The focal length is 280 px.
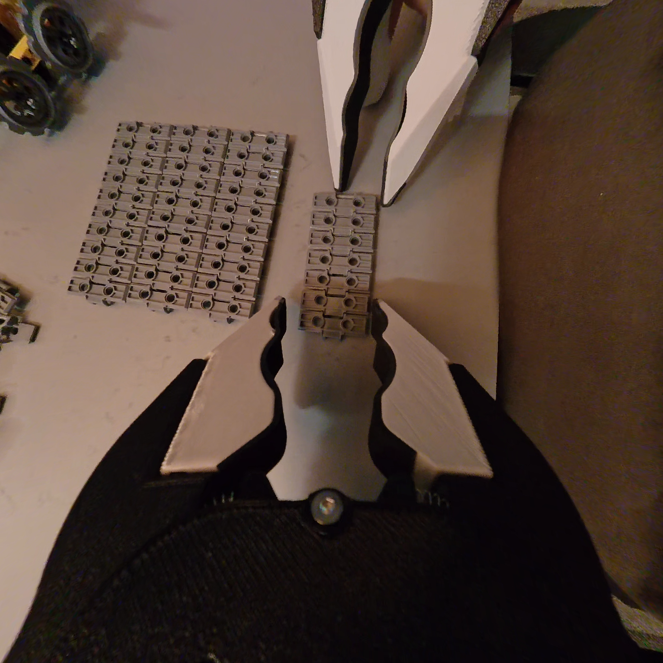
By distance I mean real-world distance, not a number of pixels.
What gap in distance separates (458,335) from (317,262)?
90 millimetres

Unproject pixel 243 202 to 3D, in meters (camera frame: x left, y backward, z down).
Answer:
(0.054, -0.170, -0.078)

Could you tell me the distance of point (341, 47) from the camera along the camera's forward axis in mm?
128

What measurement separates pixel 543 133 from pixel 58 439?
323 millimetres

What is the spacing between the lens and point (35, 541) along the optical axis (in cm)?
15.0

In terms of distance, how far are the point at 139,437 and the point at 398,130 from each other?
6.19 inches

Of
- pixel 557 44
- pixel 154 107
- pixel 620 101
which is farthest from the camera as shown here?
pixel 557 44

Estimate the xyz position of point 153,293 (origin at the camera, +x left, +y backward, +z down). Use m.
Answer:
(0.105, -0.163, -0.022)

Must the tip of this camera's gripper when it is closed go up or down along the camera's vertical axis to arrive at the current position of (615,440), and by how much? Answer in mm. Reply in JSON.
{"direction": "down", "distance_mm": 61}

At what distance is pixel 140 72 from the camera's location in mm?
198

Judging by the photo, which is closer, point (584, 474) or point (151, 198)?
point (584, 474)

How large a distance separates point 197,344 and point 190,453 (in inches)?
4.33

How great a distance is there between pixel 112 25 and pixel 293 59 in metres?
0.143

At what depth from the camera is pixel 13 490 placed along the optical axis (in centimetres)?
15.6

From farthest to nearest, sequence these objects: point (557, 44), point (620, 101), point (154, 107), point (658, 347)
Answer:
1. point (557, 44)
2. point (154, 107)
3. point (620, 101)
4. point (658, 347)

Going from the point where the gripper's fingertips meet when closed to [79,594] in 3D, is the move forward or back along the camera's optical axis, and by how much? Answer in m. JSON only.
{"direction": "back", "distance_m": 0.108}

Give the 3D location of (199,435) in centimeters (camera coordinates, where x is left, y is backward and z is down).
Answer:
(3.3, -6.9, 2.6)

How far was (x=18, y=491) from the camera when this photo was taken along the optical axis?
0.510ft

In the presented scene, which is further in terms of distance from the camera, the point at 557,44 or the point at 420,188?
the point at 557,44

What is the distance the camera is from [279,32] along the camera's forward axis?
19.6 centimetres

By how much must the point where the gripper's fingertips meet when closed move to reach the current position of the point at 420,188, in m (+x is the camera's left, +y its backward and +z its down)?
(-0.054, -0.018, -0.073)

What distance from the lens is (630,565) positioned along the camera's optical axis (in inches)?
4.55

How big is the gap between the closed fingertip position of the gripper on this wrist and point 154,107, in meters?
0.190

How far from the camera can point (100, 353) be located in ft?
0.544

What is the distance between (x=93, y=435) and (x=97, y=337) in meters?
0.057

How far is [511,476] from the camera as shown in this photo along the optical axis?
0.201 ft

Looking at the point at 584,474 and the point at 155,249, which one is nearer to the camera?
the point at 584,474
